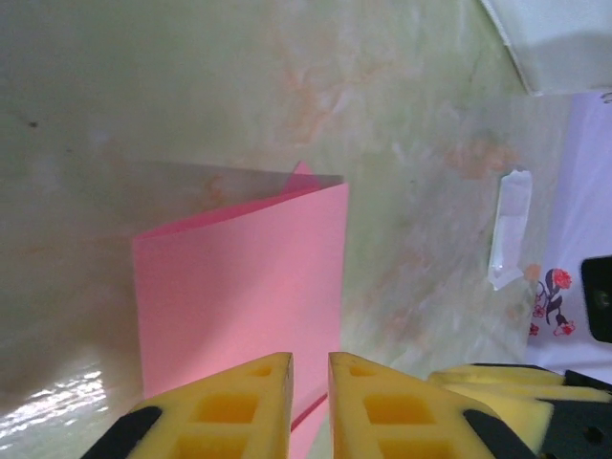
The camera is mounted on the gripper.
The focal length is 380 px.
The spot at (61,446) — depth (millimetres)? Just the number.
93
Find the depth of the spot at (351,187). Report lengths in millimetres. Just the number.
165
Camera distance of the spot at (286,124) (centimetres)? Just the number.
13.1
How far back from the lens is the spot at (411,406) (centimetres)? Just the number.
7.0
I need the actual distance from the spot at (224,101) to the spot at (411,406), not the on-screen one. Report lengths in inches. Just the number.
3.7
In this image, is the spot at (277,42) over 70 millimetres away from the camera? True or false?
True
